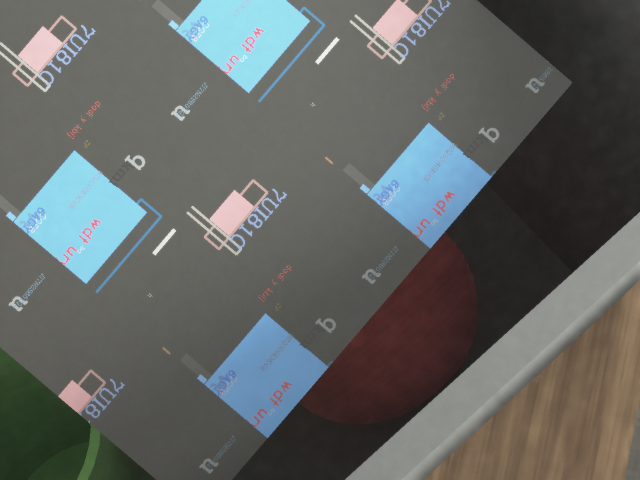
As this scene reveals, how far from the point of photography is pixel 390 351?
0.459 metres

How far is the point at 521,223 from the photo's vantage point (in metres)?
0.550

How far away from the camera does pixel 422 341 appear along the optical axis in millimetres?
462

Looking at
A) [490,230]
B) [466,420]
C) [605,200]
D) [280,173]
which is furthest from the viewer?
[490,230]

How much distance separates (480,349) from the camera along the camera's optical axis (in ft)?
1.758

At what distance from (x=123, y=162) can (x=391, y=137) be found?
70 mm

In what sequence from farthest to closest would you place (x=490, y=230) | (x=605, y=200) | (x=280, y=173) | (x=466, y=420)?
(x=490, y=230) → (x=605, y=200) → (x=280, y=173) → (x=466, y=420)

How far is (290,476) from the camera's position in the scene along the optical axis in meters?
0.521

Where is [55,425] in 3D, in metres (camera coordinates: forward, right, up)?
(0.454, -0.087, -0.061)

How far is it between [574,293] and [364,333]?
147mm

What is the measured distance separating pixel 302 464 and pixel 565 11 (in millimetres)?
210

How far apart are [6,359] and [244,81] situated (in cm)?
11.7

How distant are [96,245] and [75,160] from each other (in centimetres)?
2.3

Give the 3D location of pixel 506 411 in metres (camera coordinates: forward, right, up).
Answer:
(0.533, 0.072, -0.066)

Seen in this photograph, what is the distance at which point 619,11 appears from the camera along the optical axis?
1.222 feet

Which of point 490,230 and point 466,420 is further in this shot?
point 490,230

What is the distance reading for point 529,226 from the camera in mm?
548

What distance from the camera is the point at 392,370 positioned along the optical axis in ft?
1.516

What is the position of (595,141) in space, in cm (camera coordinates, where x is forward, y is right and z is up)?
(44.3, 8.8, 3.1)

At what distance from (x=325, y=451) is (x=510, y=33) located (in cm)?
21.7

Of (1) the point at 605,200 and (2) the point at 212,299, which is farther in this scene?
(1) the point at 605,200

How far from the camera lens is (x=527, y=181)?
1.693 ft

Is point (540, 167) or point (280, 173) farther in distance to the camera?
point (540, 167)
